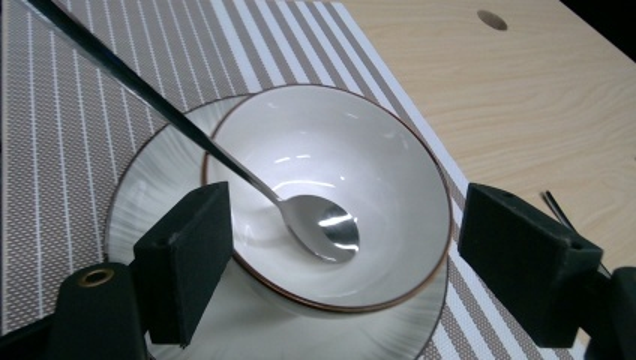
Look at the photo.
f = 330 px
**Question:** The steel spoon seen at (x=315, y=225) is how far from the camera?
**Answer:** Around 184 mm.

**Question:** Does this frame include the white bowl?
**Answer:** Yep.

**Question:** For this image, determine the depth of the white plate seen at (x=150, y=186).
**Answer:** Around 170 mm.

